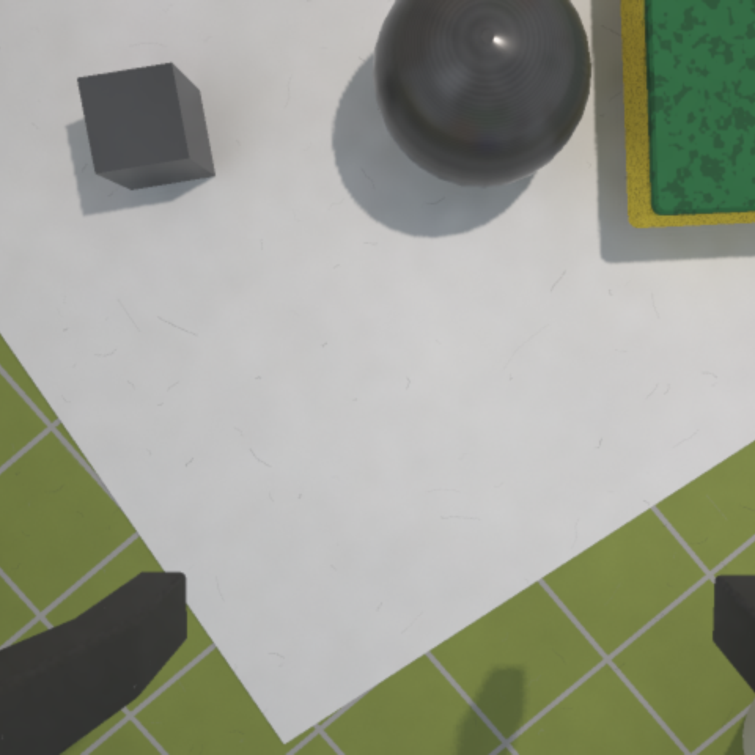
Input: Say whether I should move up or down, in my camera's view, to point at the sponge at pixel (751, 110).
Output: up
Input: From the fingertips, how far forward (along the gripper axis) is the ball?
Output: about 2.2 inches
Input: am i left of the cube at pixel (147, 126)
Return a boolean.
Output: false
Input: How far is point (145, 8) from where the fingertips are?
Output: about 8.9 inches
Input: Is the sponge at pixel (751, 110) sitting left or right of the fingertips?
Output: right
Input: Looking at the image, does point (744, 120) sit to the right of the end effector? Return a boolean.
Output: true
Input: to reach point (557, 134) do the jaws go right? Return a boolean.
Output: true
Input: Along the gripper's forward direction, how far do the fingertips have left to the cube at pixel (147, 126)?
Output: about 3.5 inches
